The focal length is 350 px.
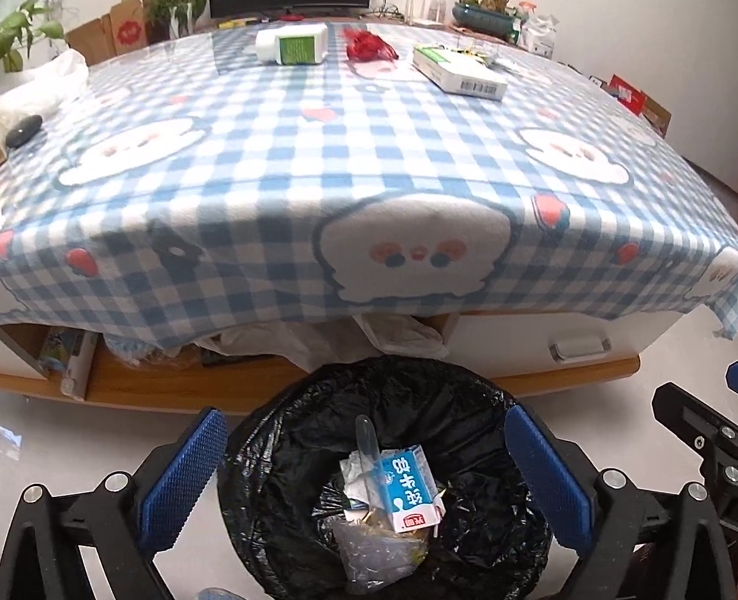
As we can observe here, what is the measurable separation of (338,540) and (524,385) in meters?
0.31

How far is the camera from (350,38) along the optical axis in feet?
1.05

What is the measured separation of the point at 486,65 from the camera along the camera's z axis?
1.132 ft

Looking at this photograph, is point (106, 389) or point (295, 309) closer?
point (295, 309)

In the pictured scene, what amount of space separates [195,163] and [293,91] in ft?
0.39

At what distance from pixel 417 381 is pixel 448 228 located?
0.668 feet

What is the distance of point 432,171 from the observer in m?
0.17

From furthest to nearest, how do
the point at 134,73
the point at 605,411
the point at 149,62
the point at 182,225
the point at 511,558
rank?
the point at 605,411, the point at 149,62, the point at 134,73, the point at 511,558, the point at 182,225

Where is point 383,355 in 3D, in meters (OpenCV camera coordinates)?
(0.014, 0.052, 0.325)

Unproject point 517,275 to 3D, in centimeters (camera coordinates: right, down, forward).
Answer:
(9.1, -1.6, 19.9)

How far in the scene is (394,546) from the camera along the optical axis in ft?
0.99

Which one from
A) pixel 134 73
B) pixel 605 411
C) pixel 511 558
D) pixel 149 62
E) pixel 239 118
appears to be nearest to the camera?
pixel 239 118

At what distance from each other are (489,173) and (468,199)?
35 millimetres

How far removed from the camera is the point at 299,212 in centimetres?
15.3

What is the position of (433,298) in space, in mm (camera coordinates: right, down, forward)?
(40, -1, 213)

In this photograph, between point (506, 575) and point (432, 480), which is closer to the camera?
point (506, 575)

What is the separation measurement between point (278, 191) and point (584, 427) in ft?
2.26

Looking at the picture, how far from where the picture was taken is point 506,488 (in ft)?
0.98

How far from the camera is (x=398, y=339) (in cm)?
34.1

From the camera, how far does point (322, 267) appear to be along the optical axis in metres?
0.18

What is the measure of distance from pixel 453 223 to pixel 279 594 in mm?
290

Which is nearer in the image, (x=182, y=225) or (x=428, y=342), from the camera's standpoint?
(x=182, y=225)

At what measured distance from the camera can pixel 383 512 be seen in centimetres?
39.0
